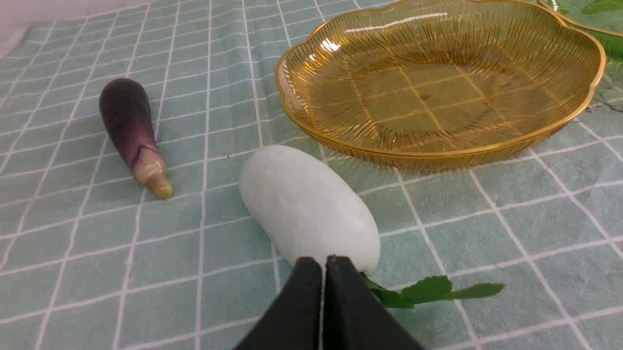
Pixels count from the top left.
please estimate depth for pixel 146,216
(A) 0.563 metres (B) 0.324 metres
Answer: B
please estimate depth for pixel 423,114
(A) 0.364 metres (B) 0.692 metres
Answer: A
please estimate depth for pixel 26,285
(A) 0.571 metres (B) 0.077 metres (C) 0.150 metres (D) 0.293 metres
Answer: D
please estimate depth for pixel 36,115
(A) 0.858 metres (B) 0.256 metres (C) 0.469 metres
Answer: C
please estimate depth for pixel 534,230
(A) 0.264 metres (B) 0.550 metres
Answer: A
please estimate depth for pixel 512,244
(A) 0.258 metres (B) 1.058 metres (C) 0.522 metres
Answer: A
